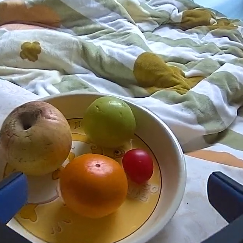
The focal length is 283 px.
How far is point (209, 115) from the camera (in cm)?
56.0
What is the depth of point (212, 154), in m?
0.510
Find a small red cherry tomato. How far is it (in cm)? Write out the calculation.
Location: (137, 165)
Edges: (134, 148), (142, 184)
Span in the image = sqrt((142 - 134)**2 + (184 - 148)**2) = 37 px
True span ~ 3.5 cm
Depth = focal length * true span / span in the image = 283 * 3.5 / 37 = 26.8 cm
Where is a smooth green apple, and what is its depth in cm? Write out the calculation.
Location: (108, 122)
Edges: (94, 100), (122, 144)
Span in the image = sqrt((122 - 94)**2 + (144 - 100)**2) = 52 px
True span ~ 5.3 cm
Depth = focal length * true span / span in the image = 283 * 5.3 / 52 = 28.8 cm
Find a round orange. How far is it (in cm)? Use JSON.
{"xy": [93, 185], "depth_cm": 21.7}
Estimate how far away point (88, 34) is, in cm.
84.7
